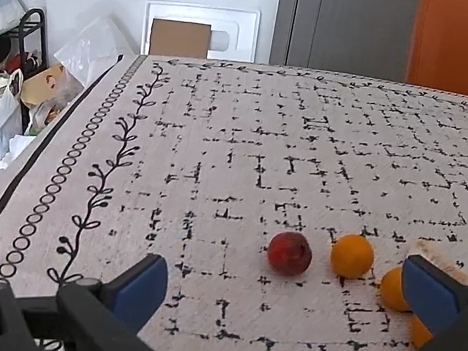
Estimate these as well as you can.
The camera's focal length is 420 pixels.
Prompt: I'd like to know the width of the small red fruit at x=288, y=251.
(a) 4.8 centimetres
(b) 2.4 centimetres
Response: (b)

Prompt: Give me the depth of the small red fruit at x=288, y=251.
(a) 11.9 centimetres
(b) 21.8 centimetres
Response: (b)

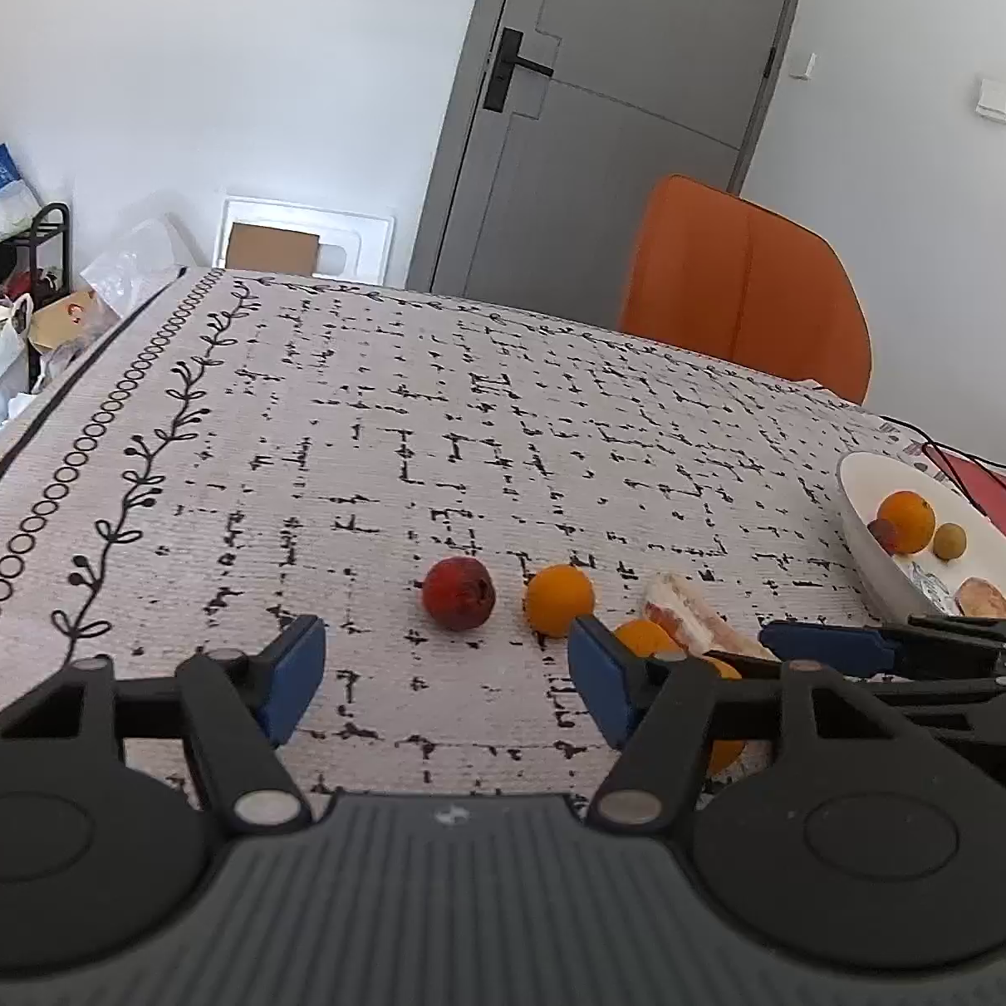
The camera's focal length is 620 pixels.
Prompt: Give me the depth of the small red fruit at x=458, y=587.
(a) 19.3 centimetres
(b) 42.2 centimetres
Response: (a)

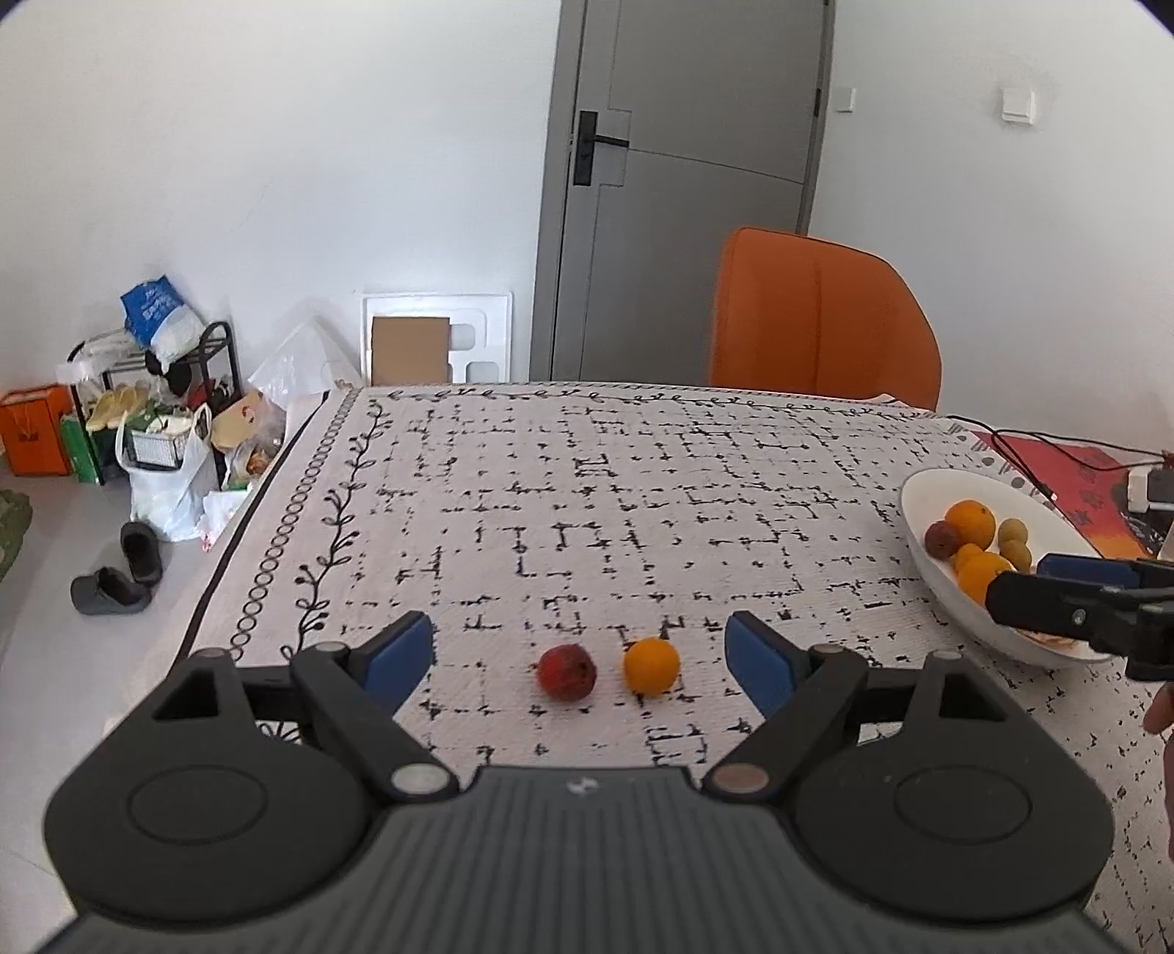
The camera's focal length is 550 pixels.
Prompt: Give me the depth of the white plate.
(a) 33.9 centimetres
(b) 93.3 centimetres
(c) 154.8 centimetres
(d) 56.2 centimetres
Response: (a)

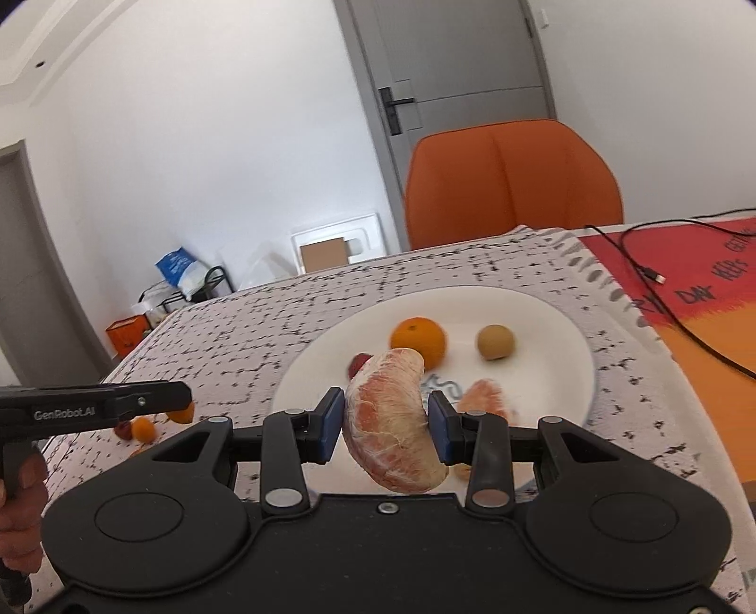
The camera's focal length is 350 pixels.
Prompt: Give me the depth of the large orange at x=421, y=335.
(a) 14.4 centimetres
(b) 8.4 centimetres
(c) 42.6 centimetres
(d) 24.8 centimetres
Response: (d)

